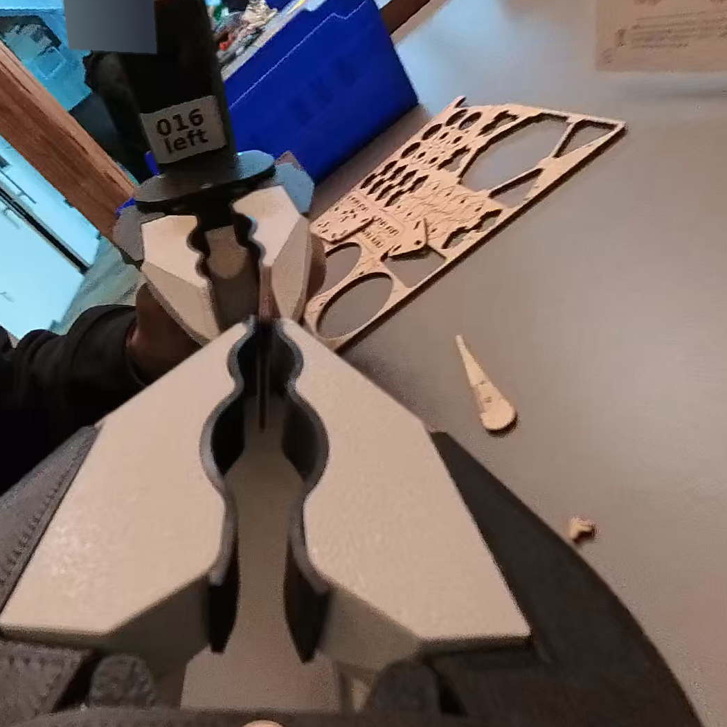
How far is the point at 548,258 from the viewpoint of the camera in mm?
269

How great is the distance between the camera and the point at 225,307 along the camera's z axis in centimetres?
18.3

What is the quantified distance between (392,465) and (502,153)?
0.313m

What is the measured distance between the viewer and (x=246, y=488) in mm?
278

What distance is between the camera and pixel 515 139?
36.1cm

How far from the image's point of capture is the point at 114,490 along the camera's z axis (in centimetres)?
7.7

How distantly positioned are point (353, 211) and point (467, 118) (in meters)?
0.100

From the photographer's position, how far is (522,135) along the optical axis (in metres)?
0.358

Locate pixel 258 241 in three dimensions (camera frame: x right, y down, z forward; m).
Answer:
(-0.042, -0.047, 0.210)

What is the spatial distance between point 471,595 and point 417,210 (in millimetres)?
322

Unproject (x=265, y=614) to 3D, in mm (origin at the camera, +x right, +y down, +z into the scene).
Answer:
(-41, 100, 217)

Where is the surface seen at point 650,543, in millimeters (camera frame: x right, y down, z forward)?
(74, 49, 165)

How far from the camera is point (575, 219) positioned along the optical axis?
278 mm

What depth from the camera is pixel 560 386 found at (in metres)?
0.218

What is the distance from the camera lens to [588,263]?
0.828ft
